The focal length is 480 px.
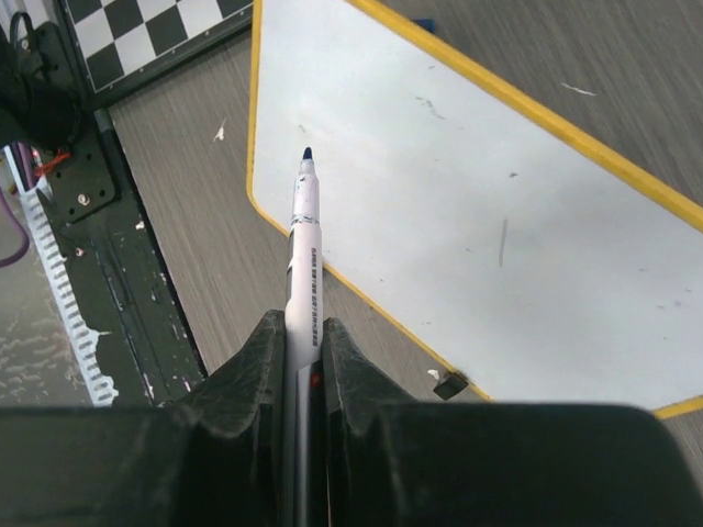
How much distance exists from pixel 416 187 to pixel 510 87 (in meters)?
0.077

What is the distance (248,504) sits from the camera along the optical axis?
60 mm

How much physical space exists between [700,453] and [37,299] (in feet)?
1.933

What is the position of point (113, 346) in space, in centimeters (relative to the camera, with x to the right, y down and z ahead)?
(-23.2, 8.1, 44.5)

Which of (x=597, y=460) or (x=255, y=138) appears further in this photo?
(x=255, y=138)

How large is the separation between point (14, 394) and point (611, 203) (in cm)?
55.9

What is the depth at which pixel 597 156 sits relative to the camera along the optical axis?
19.1cm

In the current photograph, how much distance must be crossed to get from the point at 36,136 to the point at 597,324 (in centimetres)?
46.2

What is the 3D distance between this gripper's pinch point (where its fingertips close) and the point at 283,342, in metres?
0.030

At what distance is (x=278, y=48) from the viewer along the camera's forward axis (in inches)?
10.14

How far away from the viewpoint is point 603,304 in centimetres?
23.6

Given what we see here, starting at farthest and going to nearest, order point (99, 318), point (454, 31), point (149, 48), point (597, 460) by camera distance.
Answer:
point (99, 318)
point (149, 48)
point (454, 31)
point (597, 460)

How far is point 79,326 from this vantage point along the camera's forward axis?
455 millimetres

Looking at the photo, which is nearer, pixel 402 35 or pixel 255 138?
pixel 402 35

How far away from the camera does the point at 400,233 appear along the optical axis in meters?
0.296

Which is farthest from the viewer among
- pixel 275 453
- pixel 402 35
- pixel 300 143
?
pixel 300 143

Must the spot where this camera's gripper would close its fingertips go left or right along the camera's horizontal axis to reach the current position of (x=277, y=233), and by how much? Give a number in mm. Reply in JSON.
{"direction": "left", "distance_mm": 51}

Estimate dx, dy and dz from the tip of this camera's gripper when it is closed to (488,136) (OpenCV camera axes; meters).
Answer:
(0.074, -0.076, 0.066)

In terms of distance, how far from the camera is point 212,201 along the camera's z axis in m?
0.428

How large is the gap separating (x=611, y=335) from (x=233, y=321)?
0.296 metres

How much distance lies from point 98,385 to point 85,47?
328 millimetres

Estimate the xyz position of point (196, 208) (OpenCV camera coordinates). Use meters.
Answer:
(-0.144, -0.051, 0.431)

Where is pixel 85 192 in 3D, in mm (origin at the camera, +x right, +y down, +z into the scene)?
(-261, -69, 445)

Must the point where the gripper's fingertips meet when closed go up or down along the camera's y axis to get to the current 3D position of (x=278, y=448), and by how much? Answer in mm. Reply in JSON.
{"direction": "down", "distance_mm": 18}

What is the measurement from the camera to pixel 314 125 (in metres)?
0.281

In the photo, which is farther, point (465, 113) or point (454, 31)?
point (454, 31)

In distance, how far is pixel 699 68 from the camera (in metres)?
0.350
